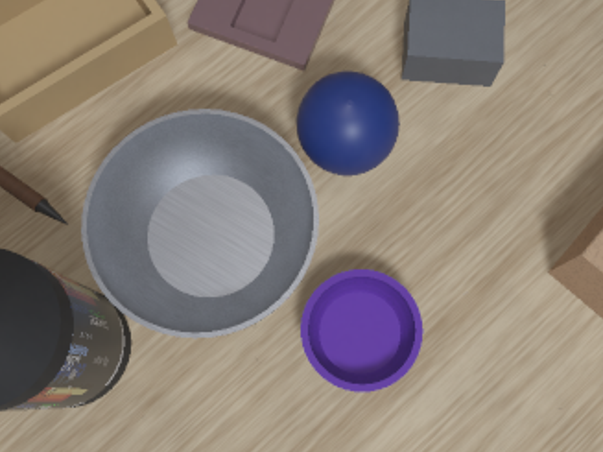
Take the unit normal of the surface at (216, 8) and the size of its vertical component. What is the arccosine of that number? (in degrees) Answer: 0°.
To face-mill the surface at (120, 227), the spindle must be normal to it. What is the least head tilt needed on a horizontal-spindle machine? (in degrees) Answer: 41°.
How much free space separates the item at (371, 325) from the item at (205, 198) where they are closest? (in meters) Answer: 0.012 m.
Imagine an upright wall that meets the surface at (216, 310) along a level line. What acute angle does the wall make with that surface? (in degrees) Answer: 45°.
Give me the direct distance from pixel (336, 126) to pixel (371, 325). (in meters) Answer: 0.110 m.
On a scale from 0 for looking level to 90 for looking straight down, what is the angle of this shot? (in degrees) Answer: 76°.
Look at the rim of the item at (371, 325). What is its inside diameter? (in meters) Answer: 0.056 m.
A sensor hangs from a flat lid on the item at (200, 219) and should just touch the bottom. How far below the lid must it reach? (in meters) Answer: 0.035 m.
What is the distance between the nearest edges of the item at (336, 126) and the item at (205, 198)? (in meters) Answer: 0.008 m.
